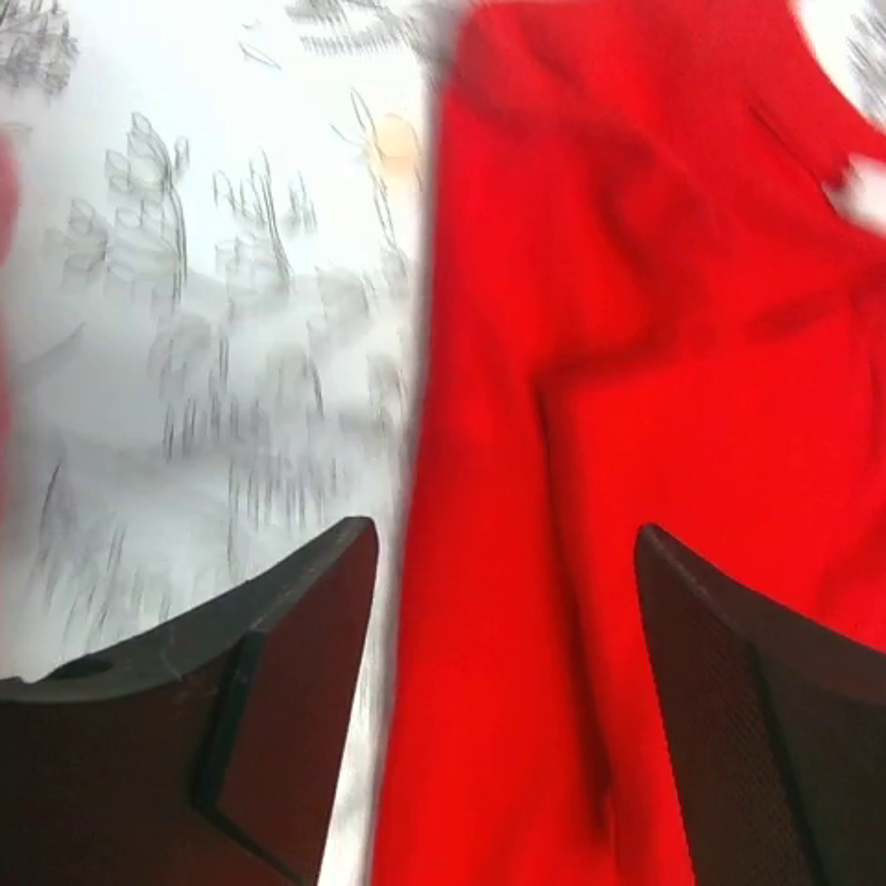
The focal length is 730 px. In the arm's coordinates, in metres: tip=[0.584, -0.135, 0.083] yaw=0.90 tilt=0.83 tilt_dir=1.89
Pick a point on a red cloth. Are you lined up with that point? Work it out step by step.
Red cloth: pixel (674, 346)
Where the gripper would land if lowered straight down: (390, 476)
Offset right in the image ≈ 0.095 m
Offset up in the image ≈ 0.033 m
Image right, in the arm's axes = (cos(yaw), sin(yaw)) = (cos(0.90), sin(0.90)) = (0.622, 0.783)
Image up, in the arm's axes = (-sin(yaw), cos(yaw)) = (-0.783, 0.622)
Move = offset right * image right + offset up * image up = 0.095 * (0.622, 0.783) + 0.033 * (-0.783, 0.622) = (0.033, 0.095) m
Target = tip + move = (0.584, -0.135) + (0.033, 0.095) = (0.617, -0.040) m
Length of the move = sqrt(0.033^2 + 0.095^2) = 0.101 m
Lined up (within 0.02 m)? 0.101 >= 0.02, so no
